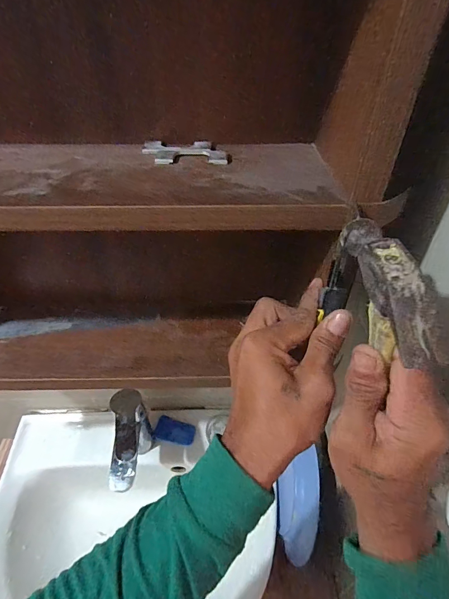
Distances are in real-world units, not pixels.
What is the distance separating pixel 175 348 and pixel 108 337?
0.281ft

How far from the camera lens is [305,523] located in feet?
1.73

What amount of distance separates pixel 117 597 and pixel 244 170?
0.32 meters

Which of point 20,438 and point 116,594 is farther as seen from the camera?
point 20,438

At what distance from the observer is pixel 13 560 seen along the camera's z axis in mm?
571

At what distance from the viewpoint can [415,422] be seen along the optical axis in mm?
225

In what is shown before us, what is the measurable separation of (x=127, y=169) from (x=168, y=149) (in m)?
0.05

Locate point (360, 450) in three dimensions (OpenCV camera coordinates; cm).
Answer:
(9.1, 10.1, 24.1)

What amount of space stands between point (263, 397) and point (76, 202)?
19.5cm

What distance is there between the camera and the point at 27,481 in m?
0.62

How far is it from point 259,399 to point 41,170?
0.26 m

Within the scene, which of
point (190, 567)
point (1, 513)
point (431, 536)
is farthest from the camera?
point (1, 513)

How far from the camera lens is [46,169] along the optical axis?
0.31 meters

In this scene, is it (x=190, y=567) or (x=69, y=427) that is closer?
(x=190, y=567)

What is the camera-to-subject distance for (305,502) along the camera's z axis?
1.751 feet

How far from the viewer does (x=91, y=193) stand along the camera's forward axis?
266mm

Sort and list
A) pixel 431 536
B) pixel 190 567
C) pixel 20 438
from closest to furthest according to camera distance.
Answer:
pixel 190 567 → pixel 431 536 → pixel 20 438

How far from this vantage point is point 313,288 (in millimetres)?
320

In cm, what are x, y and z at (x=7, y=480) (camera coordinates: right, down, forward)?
(-37.6, 31.4, 62.1)

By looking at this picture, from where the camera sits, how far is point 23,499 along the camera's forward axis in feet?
2.00

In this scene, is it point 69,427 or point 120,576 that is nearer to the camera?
point 120,576

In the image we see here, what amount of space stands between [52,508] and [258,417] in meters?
0.57

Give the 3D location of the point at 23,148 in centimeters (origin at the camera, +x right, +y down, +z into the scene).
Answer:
(-19.2, -14.4, 34.1)
